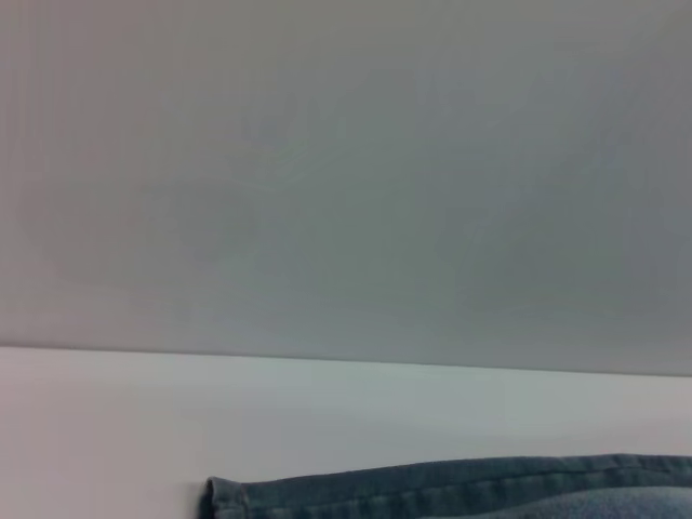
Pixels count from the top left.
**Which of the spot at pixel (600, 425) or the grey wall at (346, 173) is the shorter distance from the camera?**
The grey wall at (346, 173).

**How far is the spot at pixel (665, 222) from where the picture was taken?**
Roughly 14.6 inches.

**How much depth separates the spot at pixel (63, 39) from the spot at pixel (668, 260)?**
Roughly 6.1 inches.

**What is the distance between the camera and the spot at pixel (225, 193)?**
Roughly 12.0 inches.

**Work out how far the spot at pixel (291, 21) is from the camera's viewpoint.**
Roughly 9.9 inches.

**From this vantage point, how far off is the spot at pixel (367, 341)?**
Roughly 16.0 inches.

